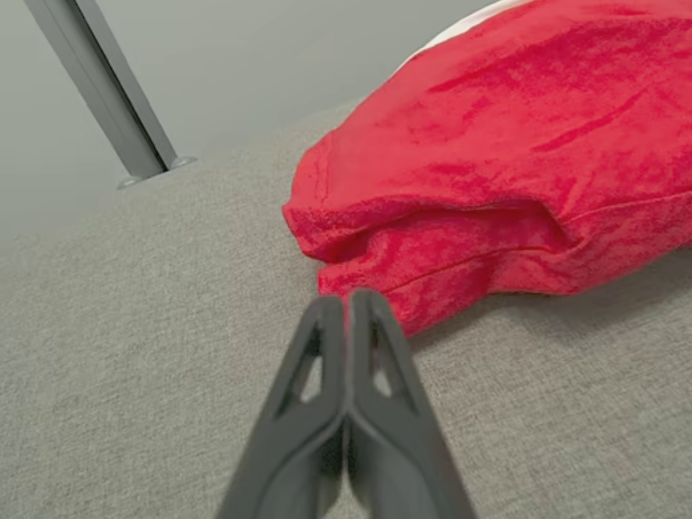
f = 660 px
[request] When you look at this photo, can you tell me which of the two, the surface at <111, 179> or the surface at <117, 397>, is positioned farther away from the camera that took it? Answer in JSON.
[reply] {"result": "surface at <111, 179>"}
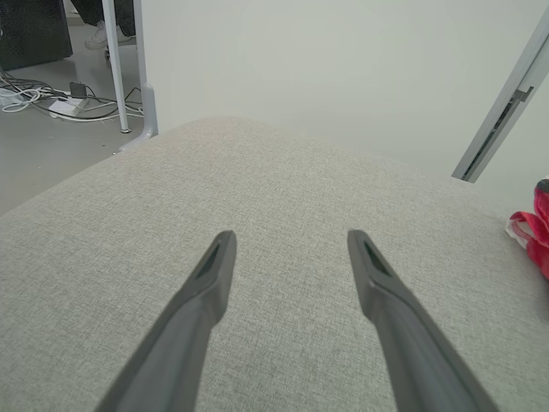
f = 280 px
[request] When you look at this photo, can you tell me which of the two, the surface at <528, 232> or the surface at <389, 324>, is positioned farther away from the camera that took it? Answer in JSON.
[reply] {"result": "surface at <528, 232>"}
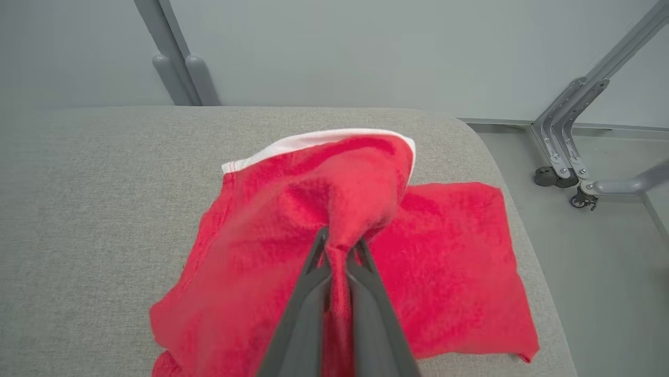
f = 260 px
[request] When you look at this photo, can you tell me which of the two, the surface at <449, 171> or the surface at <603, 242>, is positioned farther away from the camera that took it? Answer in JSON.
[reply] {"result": "surface at <603, 242>"}
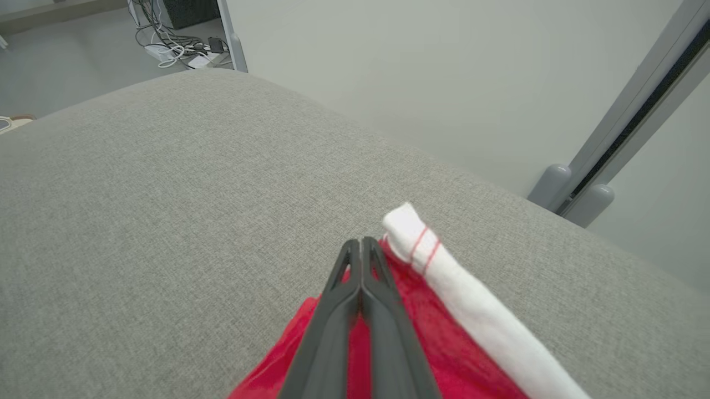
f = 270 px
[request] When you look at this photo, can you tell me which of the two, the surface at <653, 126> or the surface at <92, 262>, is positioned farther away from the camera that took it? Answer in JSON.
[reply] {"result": "surface at <653, 126>"}
